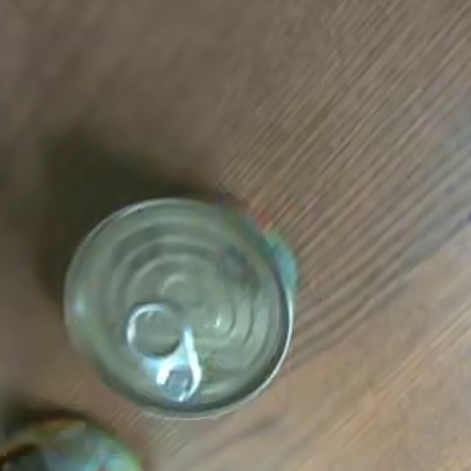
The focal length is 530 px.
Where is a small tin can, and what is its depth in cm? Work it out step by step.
Position in the image: (181, 276)
Opposite edges: (64, 307), (292, 307)
Size in pixels = 292 - 64 = 228 px
Physical size ~ 7.6 cm
Depth = focal length * physical size / size in pixels = 530 * 7.6 / 228 = 17.7 cm
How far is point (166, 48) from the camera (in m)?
0.186
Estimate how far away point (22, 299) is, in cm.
21.4
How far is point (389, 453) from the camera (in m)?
0.225
